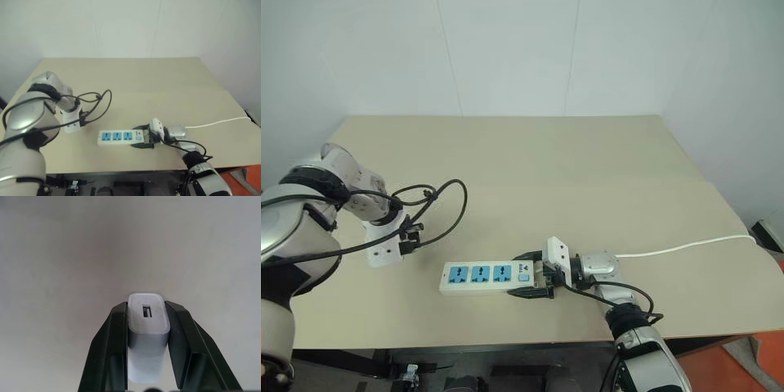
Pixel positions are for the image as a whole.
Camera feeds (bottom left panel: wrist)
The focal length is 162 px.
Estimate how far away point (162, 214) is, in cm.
8.1
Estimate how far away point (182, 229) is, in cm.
8.5
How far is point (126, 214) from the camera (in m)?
0.081
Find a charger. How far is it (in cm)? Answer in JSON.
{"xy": [148, 334], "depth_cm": 7.8}
